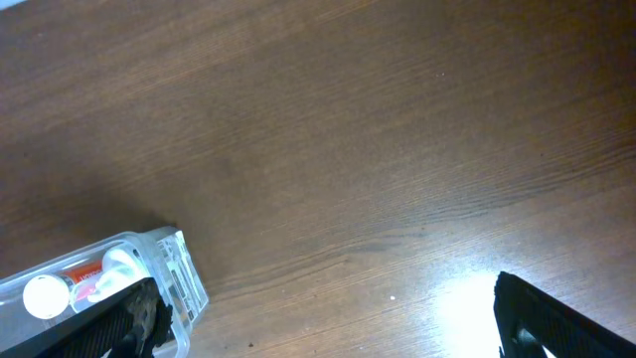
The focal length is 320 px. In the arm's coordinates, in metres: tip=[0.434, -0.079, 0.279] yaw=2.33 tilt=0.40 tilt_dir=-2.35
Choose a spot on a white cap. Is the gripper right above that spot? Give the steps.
White cap: pixel (47, 294)
Going straight down, the gripper lands at: (319, 200)
Gap right in the image ≈ -0.211 m
Gap up in the image ≈ -0.063 m
Image right, in the arm's axes = (cos(yaw), sin(yaw)) = (cos(2.33), sin(2.33)) = (-0.688, 0.725)
Image up, in the arm's axes = (-sin(yaw), cos(yaw)) = (-0.725, -0.688)
Move = gap right · image right + gap up · image up = -0.211 · (-0.688, 0.725) + (-0.063) · (-0.725, -0.688) = (0.191, -0.110) m
New position = tip + move = (0.434, -0.079) + (0.191, -0.110) = (0.625, -0.189) m
Length of the move = √(0.191² + (-0.110)²) = 0.220 m
Lined up (within 0.02 m)? 0.220 ≥ 0.02, so no
